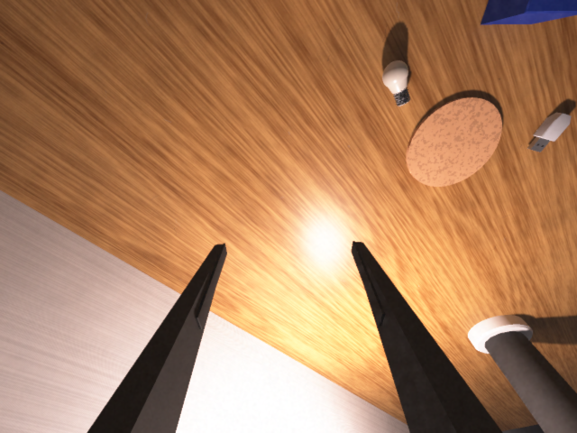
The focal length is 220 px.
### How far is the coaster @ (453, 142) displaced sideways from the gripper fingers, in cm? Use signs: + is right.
+16.5

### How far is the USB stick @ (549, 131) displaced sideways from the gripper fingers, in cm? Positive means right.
+24.7

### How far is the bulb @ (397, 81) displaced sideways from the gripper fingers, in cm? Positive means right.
+8.9

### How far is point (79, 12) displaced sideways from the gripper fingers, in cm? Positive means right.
-16.1

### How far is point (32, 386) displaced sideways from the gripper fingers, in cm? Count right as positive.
-22.6

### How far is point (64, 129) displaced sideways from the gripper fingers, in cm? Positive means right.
-22.0

